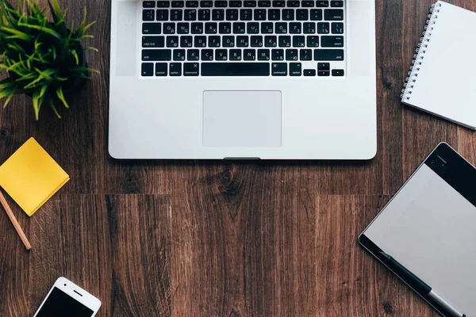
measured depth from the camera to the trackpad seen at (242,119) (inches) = 36.0
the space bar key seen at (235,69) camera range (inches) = 35.8
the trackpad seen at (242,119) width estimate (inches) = 4.2
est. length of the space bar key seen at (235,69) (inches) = 3.6
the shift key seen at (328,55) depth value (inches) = 35.6
